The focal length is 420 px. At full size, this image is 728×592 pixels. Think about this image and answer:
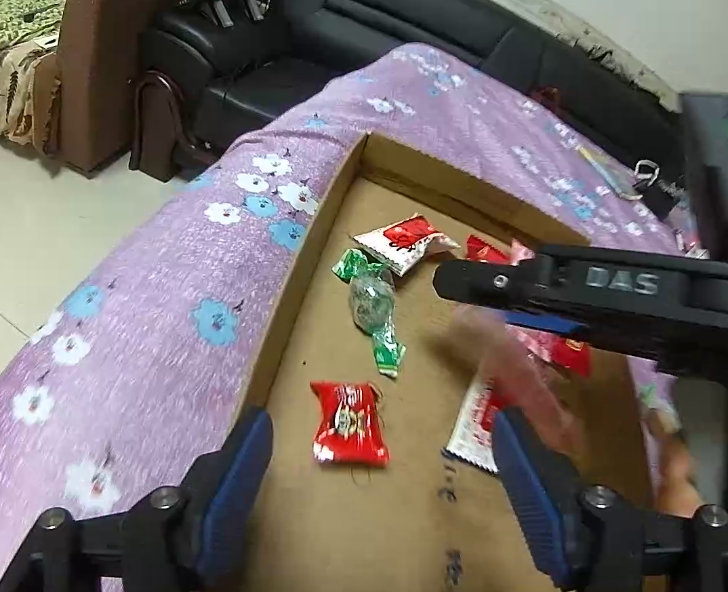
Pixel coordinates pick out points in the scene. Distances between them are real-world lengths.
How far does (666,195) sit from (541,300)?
635 millimetres

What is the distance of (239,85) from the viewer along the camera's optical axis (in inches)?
41.30

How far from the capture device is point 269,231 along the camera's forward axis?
223 mm

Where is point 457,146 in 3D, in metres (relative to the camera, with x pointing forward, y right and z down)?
(0.394, 0.093, -0.151)

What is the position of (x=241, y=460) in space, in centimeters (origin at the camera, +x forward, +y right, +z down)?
(9.3, -3.0, 3.9)

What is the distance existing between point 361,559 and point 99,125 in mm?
1382

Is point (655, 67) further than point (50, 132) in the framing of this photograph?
Yes

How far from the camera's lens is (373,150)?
0.283m

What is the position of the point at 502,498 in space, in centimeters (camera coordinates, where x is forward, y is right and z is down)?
(17.7, 6.6, 9.8)

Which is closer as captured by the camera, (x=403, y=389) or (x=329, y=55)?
(x=403, y=389)

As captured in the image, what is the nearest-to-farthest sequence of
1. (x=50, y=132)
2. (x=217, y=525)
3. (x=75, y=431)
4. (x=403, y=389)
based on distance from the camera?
(x=217, y=525)
(x=75, y=431)
(x=403, y=389)
(x=50, y=132)

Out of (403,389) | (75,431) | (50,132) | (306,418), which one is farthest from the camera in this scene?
(50,132)

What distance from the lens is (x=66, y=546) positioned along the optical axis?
5.5cm

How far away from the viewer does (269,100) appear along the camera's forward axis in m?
1.050

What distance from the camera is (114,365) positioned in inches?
5.82

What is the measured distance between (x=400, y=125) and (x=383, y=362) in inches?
10.04

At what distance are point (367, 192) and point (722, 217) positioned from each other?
229 mm

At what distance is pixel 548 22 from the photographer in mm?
1285

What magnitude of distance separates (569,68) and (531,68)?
0.516 ft

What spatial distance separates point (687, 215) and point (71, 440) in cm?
94.4

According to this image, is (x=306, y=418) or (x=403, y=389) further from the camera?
(x=403, y=389)

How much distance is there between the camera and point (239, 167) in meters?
0.254

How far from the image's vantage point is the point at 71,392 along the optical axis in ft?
0.437
